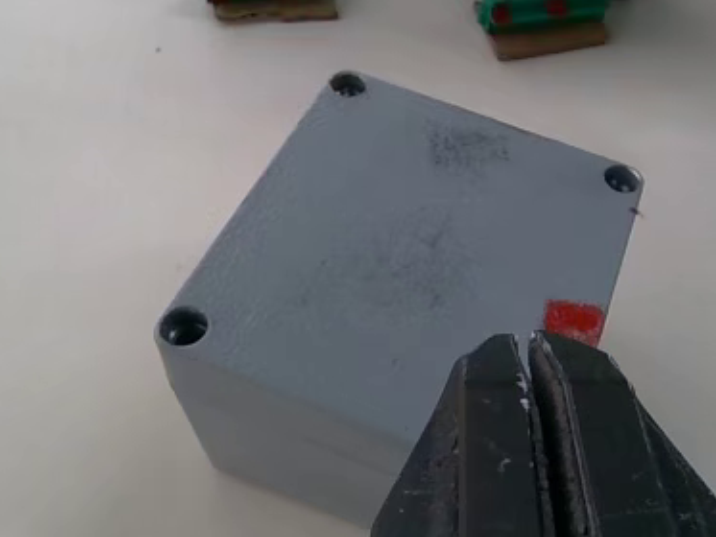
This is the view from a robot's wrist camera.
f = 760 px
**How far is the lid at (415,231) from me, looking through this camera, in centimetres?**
13.7

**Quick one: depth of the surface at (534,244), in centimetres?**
13.7

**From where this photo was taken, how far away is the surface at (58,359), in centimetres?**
17.6

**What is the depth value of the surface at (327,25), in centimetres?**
25.0

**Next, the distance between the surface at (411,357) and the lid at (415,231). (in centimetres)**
2.7

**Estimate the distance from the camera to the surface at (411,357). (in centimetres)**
12.1

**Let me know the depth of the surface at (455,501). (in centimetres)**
6.4

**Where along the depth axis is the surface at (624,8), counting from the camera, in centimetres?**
26.5

